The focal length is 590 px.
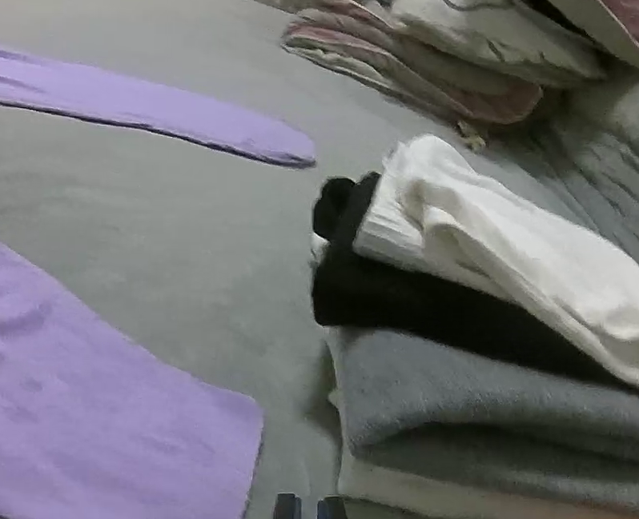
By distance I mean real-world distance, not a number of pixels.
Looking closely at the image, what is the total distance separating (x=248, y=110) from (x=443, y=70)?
1.721 ft

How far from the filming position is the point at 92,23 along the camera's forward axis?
69.4cm

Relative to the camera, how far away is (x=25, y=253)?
0.267 m

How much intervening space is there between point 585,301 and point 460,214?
0.065m

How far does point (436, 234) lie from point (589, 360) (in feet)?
0.272

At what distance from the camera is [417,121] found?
36.35 inches

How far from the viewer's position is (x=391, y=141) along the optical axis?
0.739 metres

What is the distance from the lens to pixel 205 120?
0.519m

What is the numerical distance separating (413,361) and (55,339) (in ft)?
0.458

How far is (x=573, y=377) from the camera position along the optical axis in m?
0.226

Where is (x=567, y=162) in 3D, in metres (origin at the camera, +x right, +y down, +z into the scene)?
(0.402, -0.171, 0.919)

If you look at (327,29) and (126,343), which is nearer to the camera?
(126,343)

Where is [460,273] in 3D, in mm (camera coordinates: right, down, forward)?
(56, 5, 237)

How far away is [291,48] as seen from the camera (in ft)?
3.345

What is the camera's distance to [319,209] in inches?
14.82

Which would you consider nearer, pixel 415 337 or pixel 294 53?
pixel 415 337

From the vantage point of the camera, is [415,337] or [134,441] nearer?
[134,441]

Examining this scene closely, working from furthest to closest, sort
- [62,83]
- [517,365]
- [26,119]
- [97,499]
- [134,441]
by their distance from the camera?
1. [62,83]
2. [26,119]
3. [517,365]
4. [134,441]
5. [97,499]

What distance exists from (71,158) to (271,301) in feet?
0.560

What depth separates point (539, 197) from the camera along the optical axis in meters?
0.771

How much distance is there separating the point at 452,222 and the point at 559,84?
0.861 meters

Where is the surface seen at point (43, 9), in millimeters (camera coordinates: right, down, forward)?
(-356, -349, 688)

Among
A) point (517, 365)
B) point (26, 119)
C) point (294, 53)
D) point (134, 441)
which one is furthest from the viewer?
point (294, 53)
